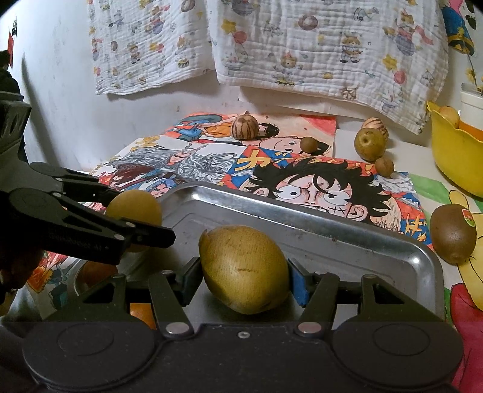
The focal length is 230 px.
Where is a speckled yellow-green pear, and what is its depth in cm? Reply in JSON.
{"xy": [244, 269], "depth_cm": 11.2}
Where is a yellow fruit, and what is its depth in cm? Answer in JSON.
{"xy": [134, 209], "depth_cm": 17.8}
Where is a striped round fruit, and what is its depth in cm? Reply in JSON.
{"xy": [244, 127], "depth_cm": 38.3}
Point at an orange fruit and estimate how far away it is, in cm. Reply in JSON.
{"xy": [91, 272], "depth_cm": 15.9}
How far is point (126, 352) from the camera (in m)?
0.041
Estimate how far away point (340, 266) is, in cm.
17.4
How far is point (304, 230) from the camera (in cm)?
21.2
